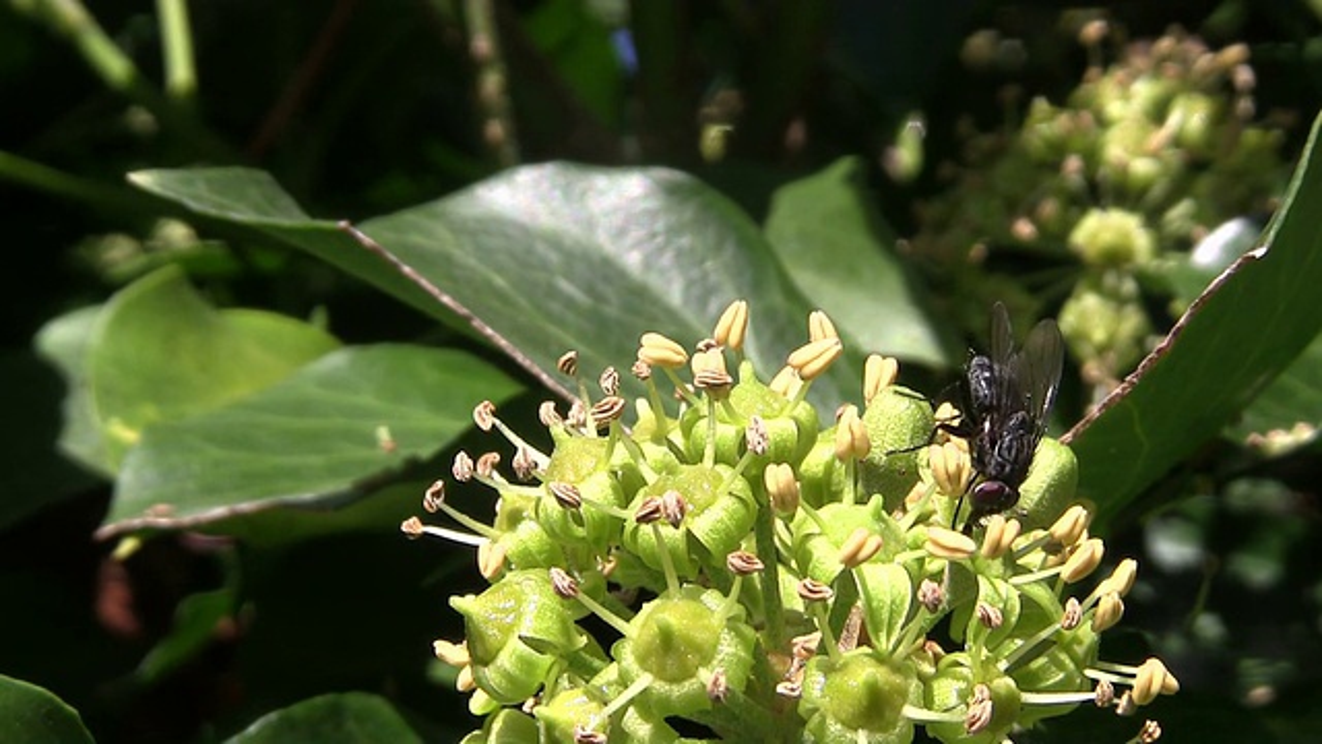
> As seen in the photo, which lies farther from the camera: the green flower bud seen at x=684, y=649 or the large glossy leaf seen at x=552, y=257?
large glossy leaf
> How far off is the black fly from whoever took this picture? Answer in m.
0.125
